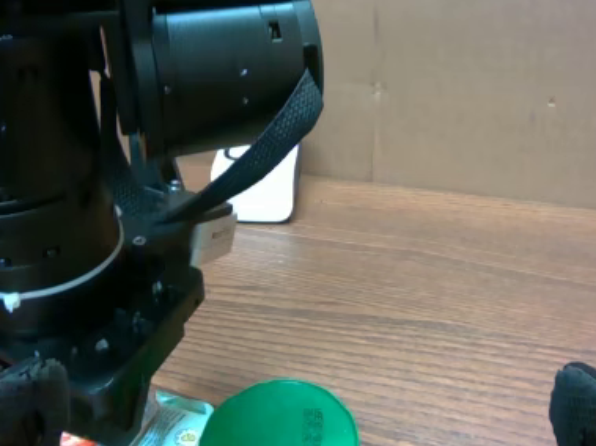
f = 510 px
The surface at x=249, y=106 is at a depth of 16 centimetres.
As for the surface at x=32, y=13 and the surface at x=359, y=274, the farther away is the surface at x=359, y=274.
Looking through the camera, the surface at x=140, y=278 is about 21 centimetres away.
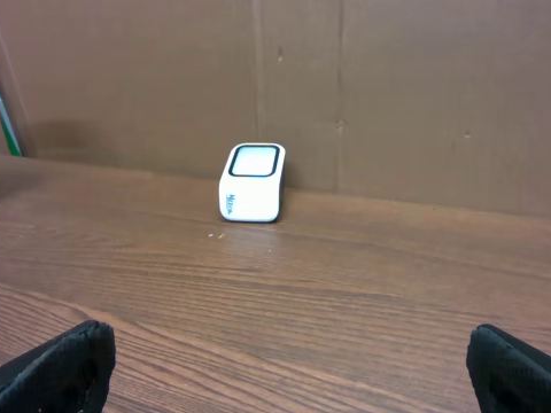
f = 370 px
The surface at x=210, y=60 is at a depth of 65 centimetres.
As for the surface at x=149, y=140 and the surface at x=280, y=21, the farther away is the surface at x=149, y=140.
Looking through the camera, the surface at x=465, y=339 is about 33 centimetres away.
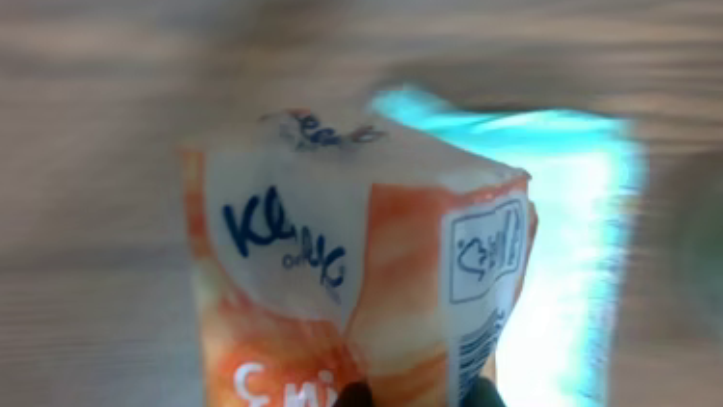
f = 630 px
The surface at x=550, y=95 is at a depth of 20 centimetres.
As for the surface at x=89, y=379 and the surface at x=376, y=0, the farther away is the surface at x=89, y=379.
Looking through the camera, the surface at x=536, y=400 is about 22 centimetres away.
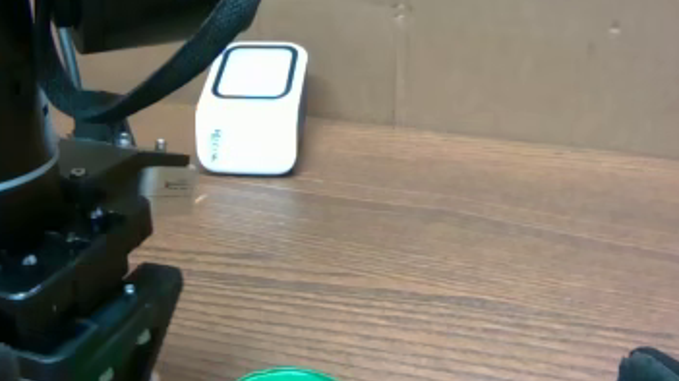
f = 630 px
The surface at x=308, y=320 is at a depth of 39 centimetres.
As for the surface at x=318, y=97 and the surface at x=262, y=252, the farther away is the surface at x=318, y=97.
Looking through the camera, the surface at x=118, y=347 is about 20 centimetres away.
